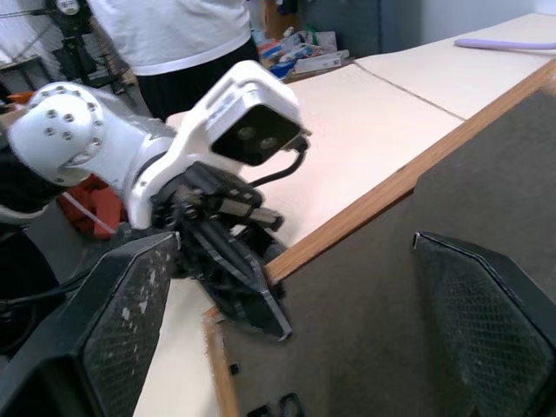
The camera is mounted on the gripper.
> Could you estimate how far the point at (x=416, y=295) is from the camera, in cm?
10.9 centimetres
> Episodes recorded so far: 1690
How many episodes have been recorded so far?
1690 episodes
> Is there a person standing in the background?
Yes, part of a person is visible behind the table.
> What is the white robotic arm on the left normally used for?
Gripping and moving objects
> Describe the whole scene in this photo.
A white robot arm with a black gripper reaches over a work surface that has a dark grey area bordered by a wooden strip and a pale tabletop beyond it. Black gripper fingers show at the lower left and right edges of the view. A person in a white top and dark bottoms stands in the background near a cluttered pile of items.
